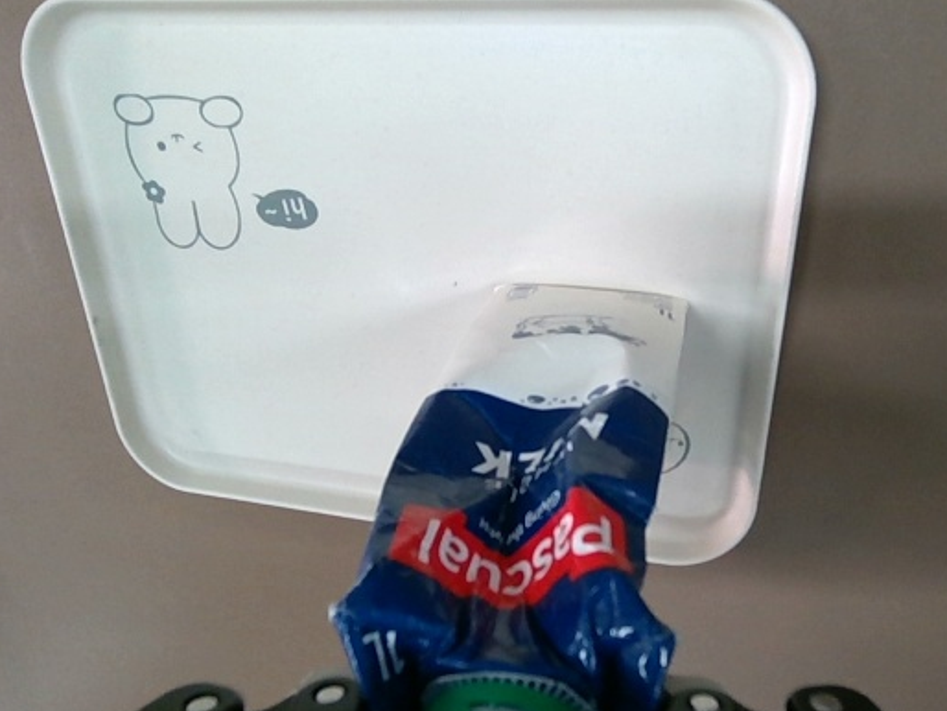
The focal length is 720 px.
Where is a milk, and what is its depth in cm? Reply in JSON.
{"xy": [522, 492], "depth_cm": 14.0}
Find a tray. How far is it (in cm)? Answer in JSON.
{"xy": [430, 157], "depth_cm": 27.4}
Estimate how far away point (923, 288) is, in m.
0.25
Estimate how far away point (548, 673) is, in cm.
11.1
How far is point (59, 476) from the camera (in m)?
0.39
